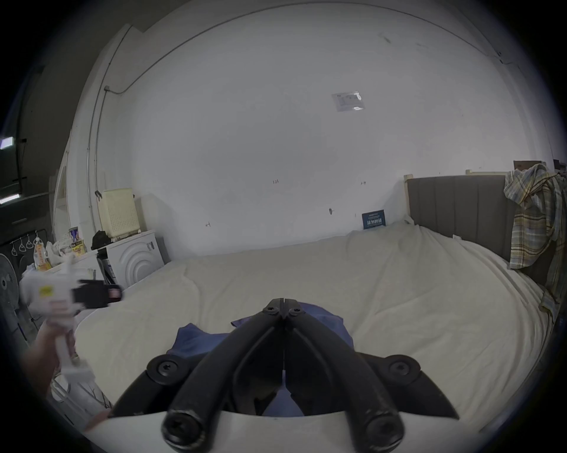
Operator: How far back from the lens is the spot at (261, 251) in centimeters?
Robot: 111.0
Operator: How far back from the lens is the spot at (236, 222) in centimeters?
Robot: 127.3
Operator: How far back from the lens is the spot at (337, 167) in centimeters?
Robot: 107.9
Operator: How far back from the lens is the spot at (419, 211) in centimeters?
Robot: 81.9
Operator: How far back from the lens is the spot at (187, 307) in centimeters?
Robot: 54.5
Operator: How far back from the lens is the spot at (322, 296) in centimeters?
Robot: 49.6
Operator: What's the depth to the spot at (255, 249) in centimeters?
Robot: 119.0
